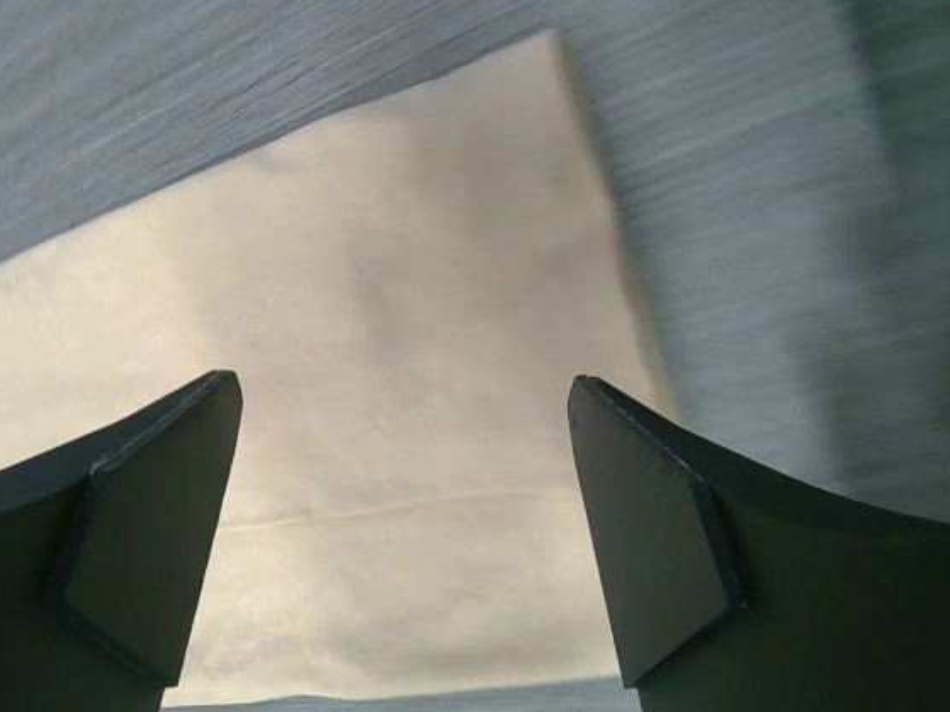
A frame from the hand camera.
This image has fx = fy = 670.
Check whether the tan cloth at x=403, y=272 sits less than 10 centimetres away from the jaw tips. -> Yep.
